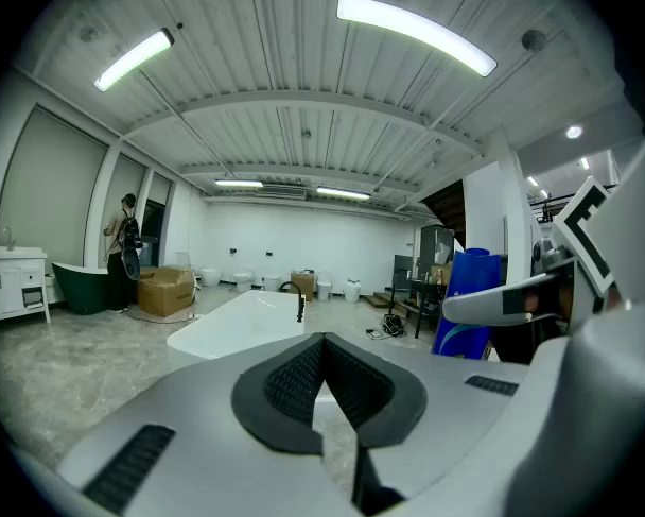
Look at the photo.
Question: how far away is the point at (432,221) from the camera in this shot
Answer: Around 185.1 inches.

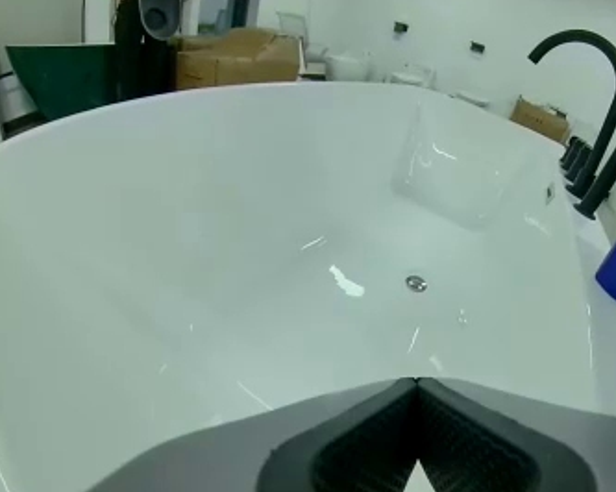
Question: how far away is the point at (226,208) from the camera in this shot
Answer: Around 24.6 inches.

